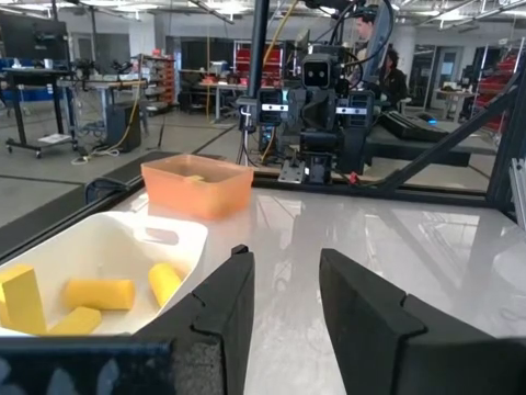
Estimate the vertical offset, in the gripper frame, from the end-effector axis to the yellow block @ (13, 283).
From the hand camera's perspective, the yellow block @ (13, 283) is offset from the gripper centerline by 10.5 cm down.

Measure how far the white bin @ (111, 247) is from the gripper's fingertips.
The distance from the fingertips to the white bin @ (111, 247) is 36.1 cm.

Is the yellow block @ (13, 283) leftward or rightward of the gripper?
Relative to the gripper, the yellow block @ (13, 283) is on the left.

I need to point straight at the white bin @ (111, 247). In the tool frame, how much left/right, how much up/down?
The alignment correction needed for the white bin @ (111, 247) in gripper coordinates is 18.3 cm left and 13.9 cm down.

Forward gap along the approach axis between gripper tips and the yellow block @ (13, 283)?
The gripper's remaining advance to be level with the yellow block @ (13, 283) is 14.8 cm.

